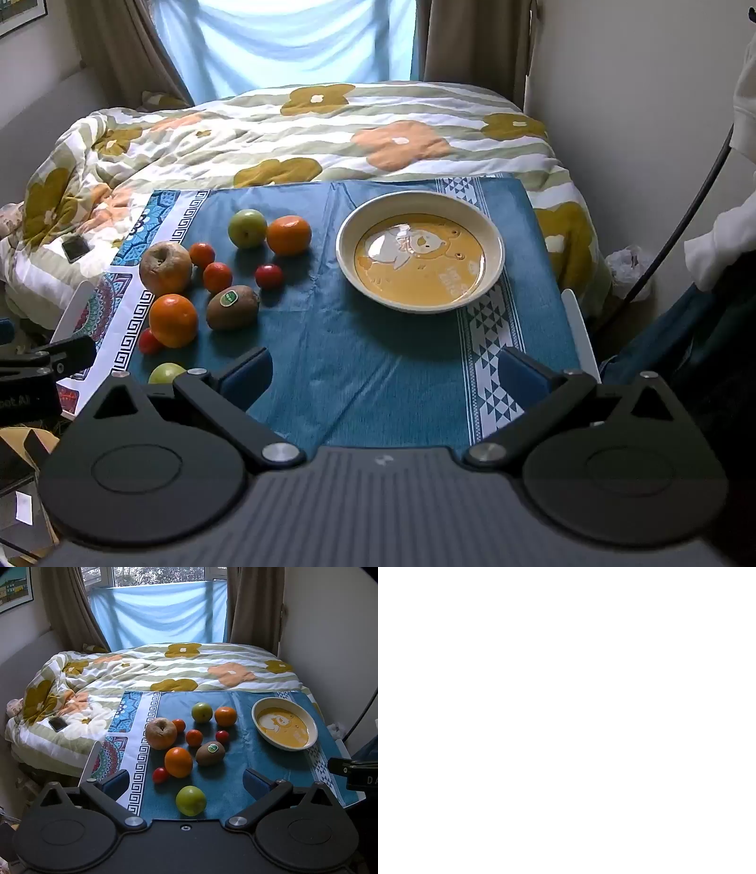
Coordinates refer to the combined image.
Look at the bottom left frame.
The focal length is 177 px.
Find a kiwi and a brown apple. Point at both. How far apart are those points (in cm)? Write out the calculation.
Kiwi: at (210, 753), depth ≈ 35.3 cm
Brown apple: at (160, 733), depth ≈ 36.7 cm
Offset across the image ≈ 11.1 cm
Depth offset = 36.7 − 35.3 = 1.4 cm
Total distance = √(offset across the image² + depth offset²) = √(11.1² + 1.4²) = 11.2 cm
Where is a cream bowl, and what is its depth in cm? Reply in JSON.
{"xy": [305, 718], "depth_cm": 43.5}
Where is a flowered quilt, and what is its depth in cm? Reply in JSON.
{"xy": [165, 668], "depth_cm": 108.7}
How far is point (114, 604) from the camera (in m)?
1.26
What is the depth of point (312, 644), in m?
0.91
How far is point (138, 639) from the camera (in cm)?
154.3
